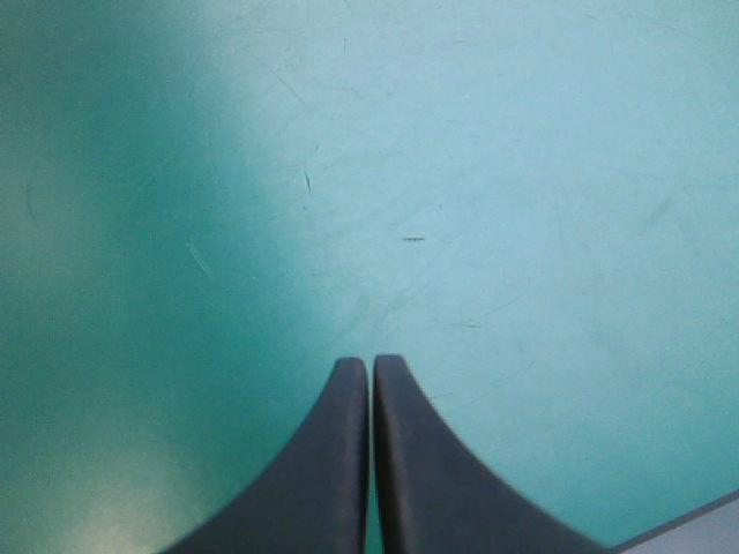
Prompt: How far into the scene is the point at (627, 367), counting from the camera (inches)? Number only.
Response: 8.4

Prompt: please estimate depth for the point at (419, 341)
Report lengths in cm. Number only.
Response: 21.4

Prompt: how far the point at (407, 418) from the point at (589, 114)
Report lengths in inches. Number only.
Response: 7.7

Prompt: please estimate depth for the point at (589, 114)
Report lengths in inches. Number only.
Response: 9.6

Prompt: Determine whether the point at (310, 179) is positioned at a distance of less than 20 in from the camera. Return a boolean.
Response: true

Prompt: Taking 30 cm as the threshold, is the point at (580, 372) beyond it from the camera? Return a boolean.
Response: false

